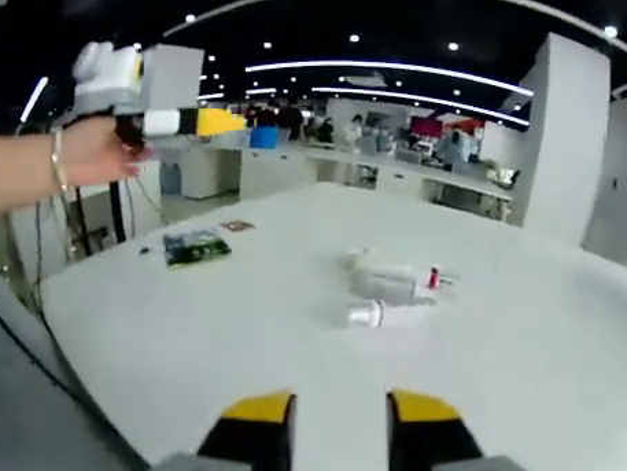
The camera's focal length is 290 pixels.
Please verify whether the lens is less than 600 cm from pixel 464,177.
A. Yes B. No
A
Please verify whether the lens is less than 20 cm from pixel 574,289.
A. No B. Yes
A
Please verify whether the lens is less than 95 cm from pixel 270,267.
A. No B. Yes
B
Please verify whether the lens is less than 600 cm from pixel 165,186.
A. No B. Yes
B
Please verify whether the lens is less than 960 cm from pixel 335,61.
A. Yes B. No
A
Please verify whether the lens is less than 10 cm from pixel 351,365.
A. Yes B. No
B
